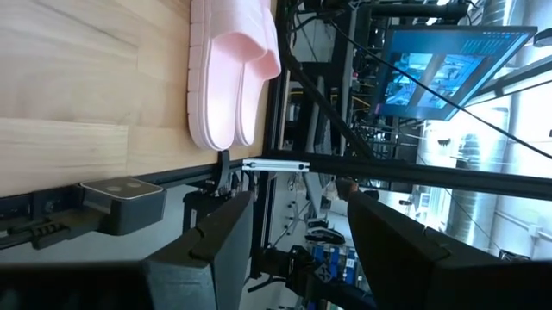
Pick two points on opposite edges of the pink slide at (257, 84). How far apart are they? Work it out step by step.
Actual size ≈ 18.8 cm
Opposite edges: (242, 143), (274, 25)
Apparent size = √((274 − 242)² + (143 − 25)²) = 122 px
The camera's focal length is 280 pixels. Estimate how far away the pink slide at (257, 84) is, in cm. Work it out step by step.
Distance = focal length × actual size ÷ apparent size = 280 × 18.8 ÷ 122 = 43.1 cm
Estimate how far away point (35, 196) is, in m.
0.174
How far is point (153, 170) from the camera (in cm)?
28.1
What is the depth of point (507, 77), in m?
2.367
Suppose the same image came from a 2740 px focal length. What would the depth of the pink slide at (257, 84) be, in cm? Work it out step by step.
Distance = focal length × actual size ÷ apparent size = 2740 × 18.8 ÷ 122 = 422.2 cm
